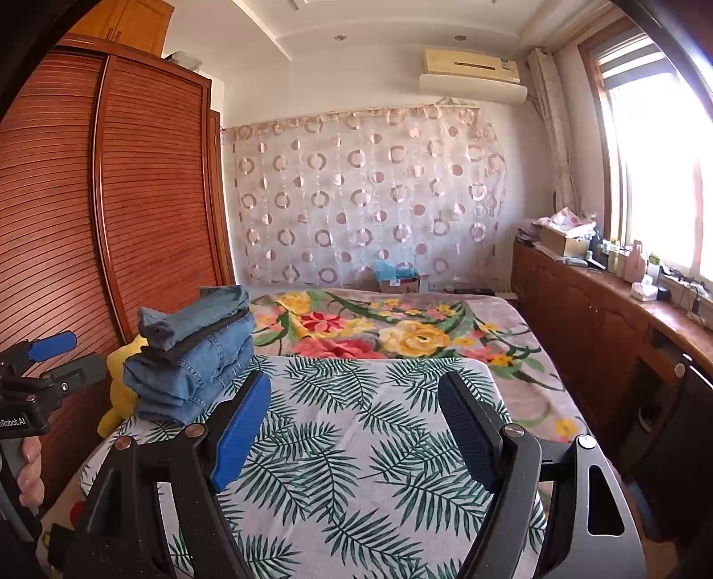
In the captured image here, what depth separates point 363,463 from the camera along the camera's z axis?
13.02 inches

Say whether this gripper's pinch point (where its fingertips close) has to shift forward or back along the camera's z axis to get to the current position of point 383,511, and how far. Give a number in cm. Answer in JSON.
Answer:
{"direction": "forward", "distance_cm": 12.9}

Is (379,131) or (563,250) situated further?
(379,131)

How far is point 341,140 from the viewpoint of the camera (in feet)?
6.240

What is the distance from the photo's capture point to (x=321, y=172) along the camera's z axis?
2.014 metres

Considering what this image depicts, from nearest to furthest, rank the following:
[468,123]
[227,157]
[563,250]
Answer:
[563,250], [468,123], [227,157]

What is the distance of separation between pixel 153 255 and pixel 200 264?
323 millimetres

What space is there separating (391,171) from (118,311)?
195.2 centimetres

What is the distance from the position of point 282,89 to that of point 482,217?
197.4cm

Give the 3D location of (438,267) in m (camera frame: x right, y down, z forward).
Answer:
(0.662, -0.309, 2.138)

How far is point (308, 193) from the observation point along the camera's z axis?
2.088 meters

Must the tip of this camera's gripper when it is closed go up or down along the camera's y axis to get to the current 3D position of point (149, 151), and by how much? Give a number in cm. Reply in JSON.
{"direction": "up", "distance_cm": 67.7}

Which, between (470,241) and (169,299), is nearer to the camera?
(169,299)

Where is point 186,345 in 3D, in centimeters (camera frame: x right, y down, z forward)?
(-28.2, 6.6, 40.8)

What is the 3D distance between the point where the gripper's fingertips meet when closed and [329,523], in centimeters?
24.2

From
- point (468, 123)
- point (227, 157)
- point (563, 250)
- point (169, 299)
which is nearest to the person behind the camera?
point (169, 299)

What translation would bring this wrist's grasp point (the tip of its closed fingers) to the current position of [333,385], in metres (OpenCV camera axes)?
(-0.039, 0.109, 0.373)

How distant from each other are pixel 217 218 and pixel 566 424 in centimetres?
178.1

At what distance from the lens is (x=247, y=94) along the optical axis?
1.805m

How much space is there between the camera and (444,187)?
1926mm

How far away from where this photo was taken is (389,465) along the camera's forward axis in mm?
325

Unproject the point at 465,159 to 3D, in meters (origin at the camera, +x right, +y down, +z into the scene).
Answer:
(0.848, -1.127, 1.817)

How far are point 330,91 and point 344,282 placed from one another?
163.5 cm

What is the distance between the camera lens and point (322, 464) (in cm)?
33.2

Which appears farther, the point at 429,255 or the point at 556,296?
the point at 429,255

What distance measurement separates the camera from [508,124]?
164.9 cm

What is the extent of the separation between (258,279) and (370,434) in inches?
88.87
